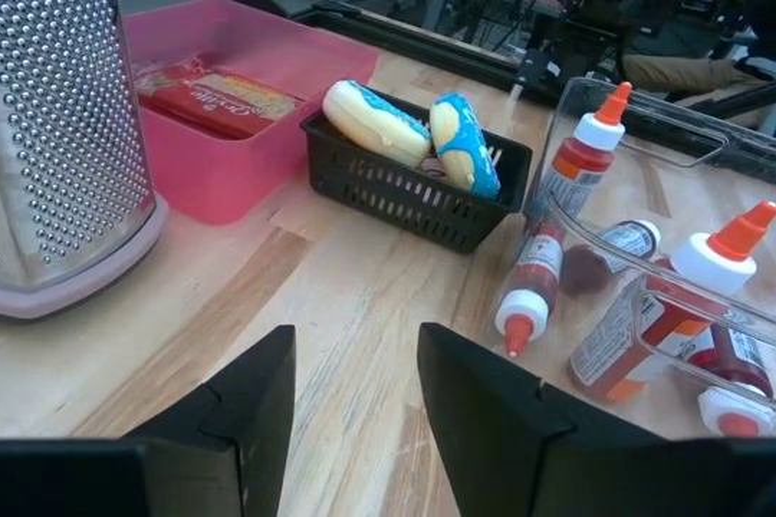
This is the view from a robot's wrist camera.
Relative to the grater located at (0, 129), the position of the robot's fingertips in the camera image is lower.
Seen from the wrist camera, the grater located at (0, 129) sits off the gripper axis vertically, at 4.4 centimetres up.
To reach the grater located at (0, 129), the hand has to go left.
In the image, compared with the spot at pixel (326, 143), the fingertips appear lower.
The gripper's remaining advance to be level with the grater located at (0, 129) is 7.9 centimetres.
